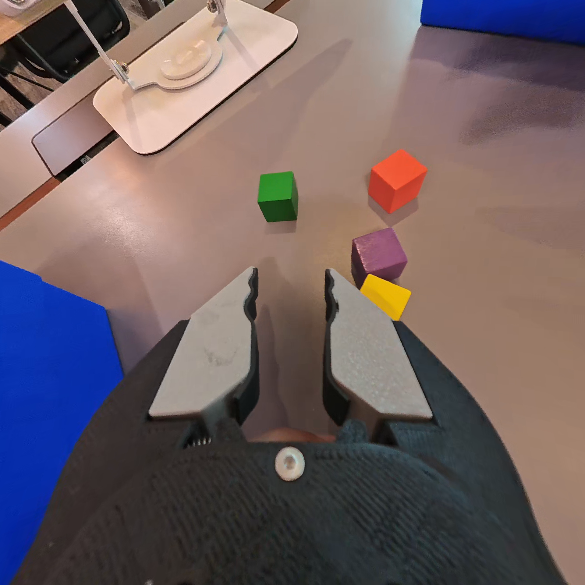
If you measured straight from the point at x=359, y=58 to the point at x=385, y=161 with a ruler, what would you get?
15.8 cm
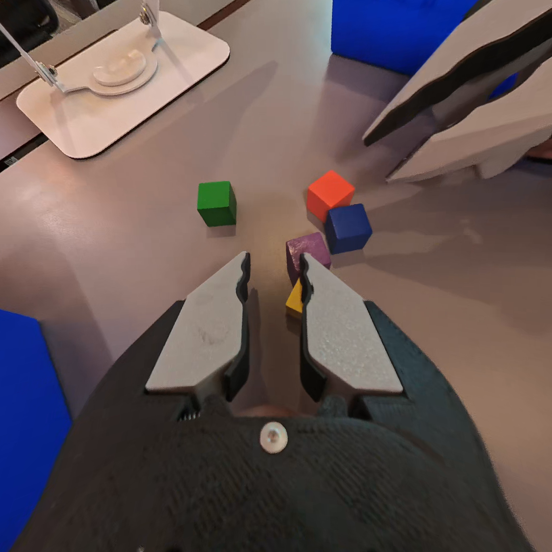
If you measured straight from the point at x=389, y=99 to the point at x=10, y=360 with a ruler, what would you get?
37.1 cm
